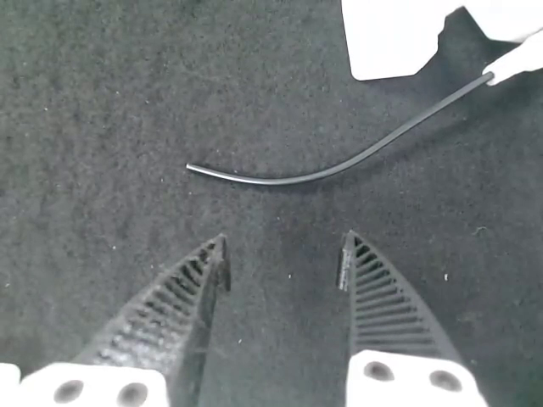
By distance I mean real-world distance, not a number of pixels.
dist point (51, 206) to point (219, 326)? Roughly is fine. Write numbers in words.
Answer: nine centimetres
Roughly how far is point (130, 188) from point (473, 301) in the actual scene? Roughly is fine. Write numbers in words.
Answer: fourteen centimetres
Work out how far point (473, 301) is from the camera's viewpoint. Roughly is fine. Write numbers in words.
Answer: fifteen centimetres
